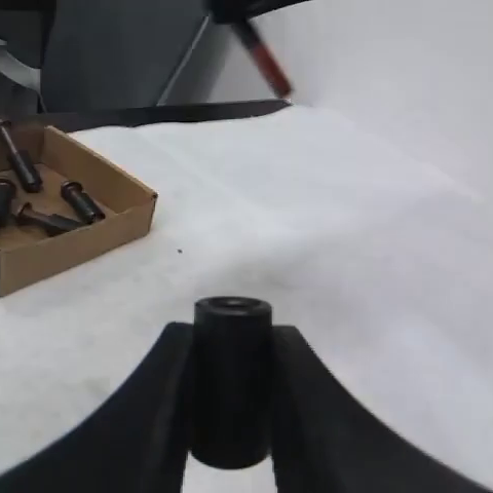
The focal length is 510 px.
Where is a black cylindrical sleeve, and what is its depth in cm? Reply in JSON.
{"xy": [231, 380], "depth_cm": 10.4}
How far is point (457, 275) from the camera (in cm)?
53.1
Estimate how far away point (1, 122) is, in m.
0.467
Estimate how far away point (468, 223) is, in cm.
65.9
